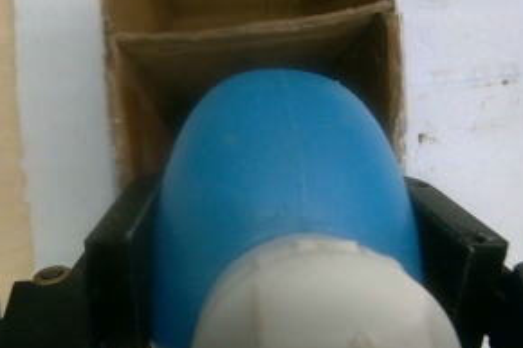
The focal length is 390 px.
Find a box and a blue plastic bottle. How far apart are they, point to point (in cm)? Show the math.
Box: at (175, 9), depth ≈ 28.9 cm
Blue plastic bottle: at (282, 170), depth ≈ 7.6 cm
Offset in the image plane ≈ 14.0 cm
Depth offset = 28.9 − 7.6 = 21.3 cm
Total distance = √(offset in the image plane² + depth offset²) = √(14.0² + 21.3²) = 25.5 cm
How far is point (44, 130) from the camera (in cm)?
30.5
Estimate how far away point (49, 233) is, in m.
0.31
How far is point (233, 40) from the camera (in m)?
0.14
